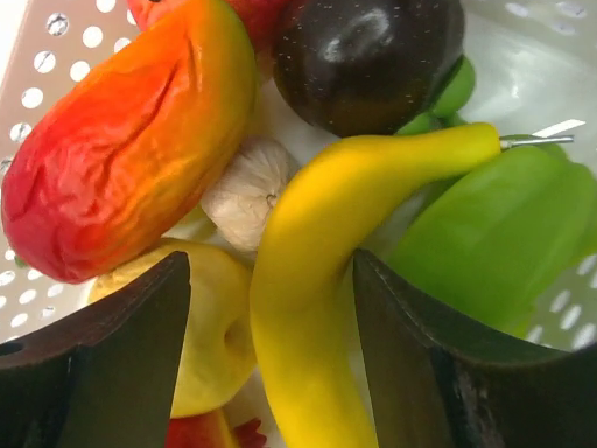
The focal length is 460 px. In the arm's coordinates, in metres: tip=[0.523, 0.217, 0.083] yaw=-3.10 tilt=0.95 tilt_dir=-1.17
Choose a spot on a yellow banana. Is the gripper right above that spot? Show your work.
Yellow banana: pixel (341, 196)
Going straight down, the gripper lands at: (269, 262)
Gap right in the image ≈ 0.026 m
Gap up in the image ≈ 0.021 m
Image right, in the arm's axes = (cos(yaw), sin(yaw)) = (cos(-3.10), sin(-3.10)) = (-0.999, -0.042)
Image up, in the arm's axes = (-sin(yaw), cos(yaw)) = (0.042, -0.999)
Move = gap right · image right + gap up · image up = 0.026 · (-0.999, -0.042) + 0.021 · (0.042, -0.999) = (-0.025, -0.022) m
New position = tip + move = (0.523, 0.217) + (-0.025, -0.022) = (0.498, 0.195) m
Length of the move = √((-0.025)² + (-0.022)²) = 0.033 m
Lined up (within 0.02 m)? 0.033 ≥ 0.02, so no
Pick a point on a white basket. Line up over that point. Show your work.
White basket: pixel (582, 76)
Going straight down, the gripper lands at: (269, 262)
Gap right in the image ≈ 0.095 m
Gap up in the image ≈ 0.062 m
Image right, in the arm's axes = (cos(yaw), sin(yaw)) = (cos(-3.10), sin(-3.10)) = (-0.999, -0.042)
Image up, in the arm's axes = (-sin(yaw), cos(yaw)) = (0.042, -0.999)
Move = gap right · image right + gap up · image up = 0.095 · (-0.999, -0.042) + 0.062 · (0.042, -0.999) = (-0.092, -0.066) m
New position = tip + move = (0.523, 0.217) + (-0.092, -0.066) = (0.431, 0.151) m
Length of the move = √((-0.092)² + (-0.066)²) = 0.113 m
Lined up to begin with (within 0.02 m)? 0.113 ≥ 0.02, so no
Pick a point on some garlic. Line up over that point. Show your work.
Garlic: pixel (240, 202)
Going straight down, the gripper lands at: (269, 262)
Gap right in the image ≈ -0.015 m
Gap up in the image ≈ 0.019 m
Image right, in the arm's axes = (cos(yaw), sin(yaw)) = (cos(-3.10), sin(-3.10)) = (-0.999, -0.042)
Image up, in the arm's axes = (-sin(yaw), cos(yaw)) = (0.042, -0.999)
Move = gap right · image right + gap up · image up = -0.015 · (-0.999, -0.042) + 0.019 · (0.042, -0.999) = (0.016, -0.018) m
New position = tip + move = (0.523, 0.217) + (0.016, -0.018) = (0.539, 0.199) m
Length of the move = √(0.016² + (-0.018)²) = 0.024 m
Lined up to begin with (within 0.02 m)? 0.024 ≥ 0.02, so no
